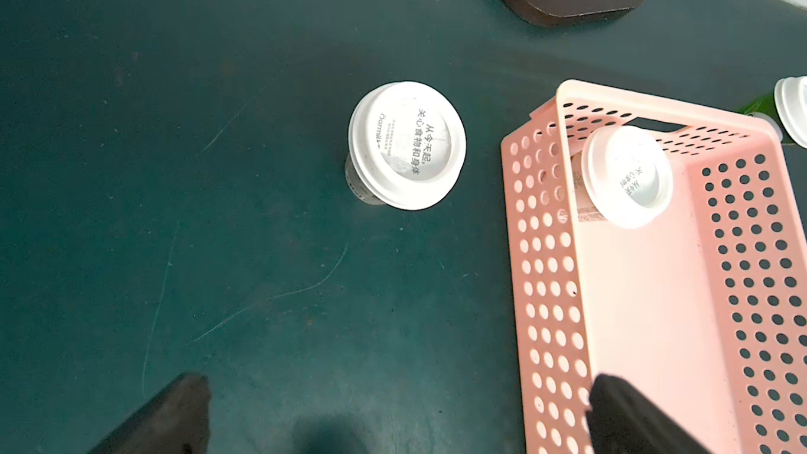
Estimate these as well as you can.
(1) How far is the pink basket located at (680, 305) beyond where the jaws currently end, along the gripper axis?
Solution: 218 millimeters.
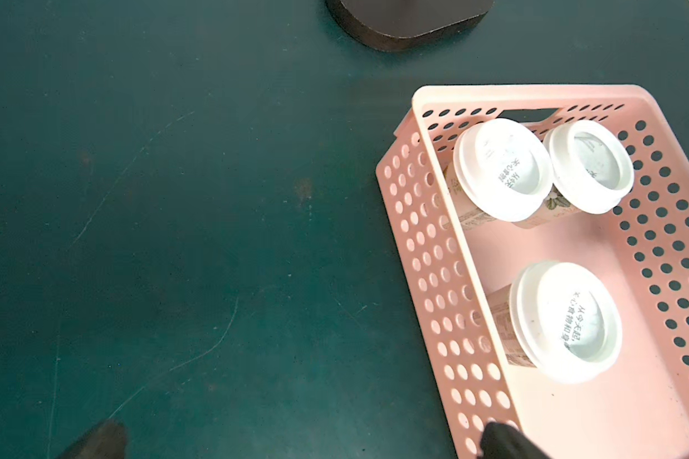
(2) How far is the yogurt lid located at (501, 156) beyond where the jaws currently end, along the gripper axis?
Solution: 196 millimeters.
